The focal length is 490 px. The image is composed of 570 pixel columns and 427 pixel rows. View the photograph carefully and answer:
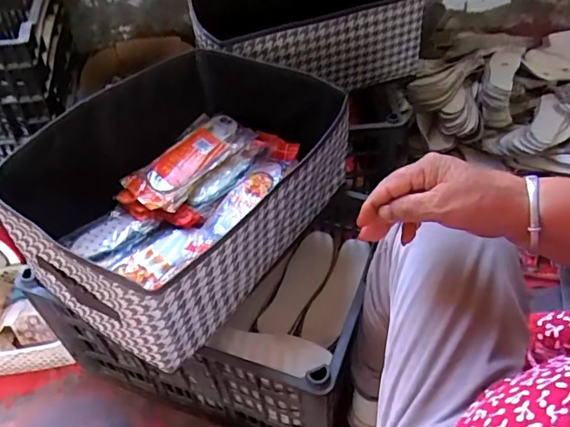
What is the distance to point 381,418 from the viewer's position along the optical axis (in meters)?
0.44

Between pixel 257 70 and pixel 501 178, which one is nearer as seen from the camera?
pixel 501 178

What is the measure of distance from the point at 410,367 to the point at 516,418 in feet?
0.65

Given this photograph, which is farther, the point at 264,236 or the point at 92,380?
the point at 92,380

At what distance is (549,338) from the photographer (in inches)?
11.43

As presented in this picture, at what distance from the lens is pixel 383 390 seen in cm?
45.9

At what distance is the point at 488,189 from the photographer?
0.37 m

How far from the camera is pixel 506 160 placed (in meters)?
1.02

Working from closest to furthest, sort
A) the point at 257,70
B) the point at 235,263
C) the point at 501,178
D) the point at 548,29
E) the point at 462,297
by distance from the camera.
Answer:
the point at 501,178 < the point at 462,297 < the point at 235,263 < the point at 257,70 < the point at 548,29

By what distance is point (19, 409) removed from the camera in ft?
2.88

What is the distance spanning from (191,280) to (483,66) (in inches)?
39.17

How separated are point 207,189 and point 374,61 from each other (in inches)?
17.59

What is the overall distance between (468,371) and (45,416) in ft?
2.52

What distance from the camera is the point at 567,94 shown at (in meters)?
1.13

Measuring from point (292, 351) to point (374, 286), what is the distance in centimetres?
16.7

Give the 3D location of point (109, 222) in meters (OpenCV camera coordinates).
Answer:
(-0.276, 0.015, 0.778)

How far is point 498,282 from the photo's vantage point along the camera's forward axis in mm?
452

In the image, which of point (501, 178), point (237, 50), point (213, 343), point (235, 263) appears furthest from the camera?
point (237, 50)

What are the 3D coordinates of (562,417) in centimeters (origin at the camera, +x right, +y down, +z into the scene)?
(12.7, 9.3, 21.7)

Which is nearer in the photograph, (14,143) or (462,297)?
(462,297)

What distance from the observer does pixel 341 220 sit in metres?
0.86

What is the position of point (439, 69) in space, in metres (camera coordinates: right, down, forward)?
(0.370, -0.344, 1.149)

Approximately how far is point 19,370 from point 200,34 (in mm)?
704
